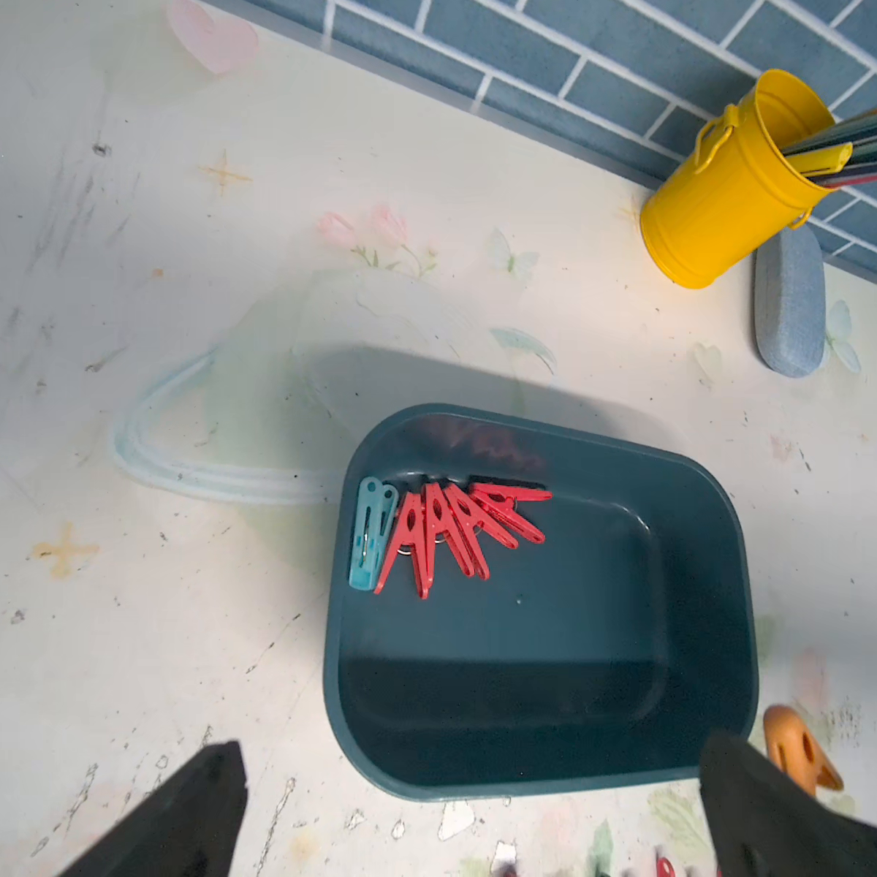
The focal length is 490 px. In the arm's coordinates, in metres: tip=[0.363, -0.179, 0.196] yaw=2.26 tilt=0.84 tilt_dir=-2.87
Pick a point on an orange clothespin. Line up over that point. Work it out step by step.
Orange clothespin: at (470, 516)
Where the gripper would land: (327, 663)
Error right in the image ≈ 0.075 m
Error up in the image ≈ 0.075 m
Image right, in the arm's axes = (cos(yaw), sin(yaw)) = (cos(2.26), sin(2.26)) = (-0.636, 0.772)
Image up, in the arm's axes = (-sin(yaw), cos(yaw)) = (-0.772, -0.636)
Move = error right × image right + error up × image up = 0.075 × (-0.636, 0.772) + 0.075 × (-0.772, -0.636) = (-0.106, 0.010) m
New position = tip + move = (0.363, -0.179) + (-0.106, 0.010) = (0.257, -0.169) m
Length of the move = √((-0.106)² + 0.010²) = 0.106 m
Lined up already (within 0.02 m)? 0.106 ≥ 0.02, so no
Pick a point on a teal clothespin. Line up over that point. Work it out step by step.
Teal clothespin: at (378, 498)
Where the gripper would land: (327, 663)
Error right in the image ≈ 0.015 m
Error up in the image ≈ 0.077 m
Image right, in the arm's axes = (cos(yaw), sin(yaw)) = (cos(2.26), sin(2.26)) = (-0.636, 0.772)
Image up, in the arm's axes = (-sin(yaw), cos(yaw)) = (-0.772, -0.636)
Move = error right × image right + error up × image up = 0.015 × (-0.636, 0.772) + 0.077 × (-0.772, -0.636) = (-0.069, -0.037) m
New position = tip + move = (0.363, -0.179) + (-0.069, -0.037) = (0.294, -0.216) m
Length of the move = √((-0.069)² + (-0.037)²) = 0.078 m
Lined up already (within 0.02 m)? 0.078 ≥ 0.02, so no
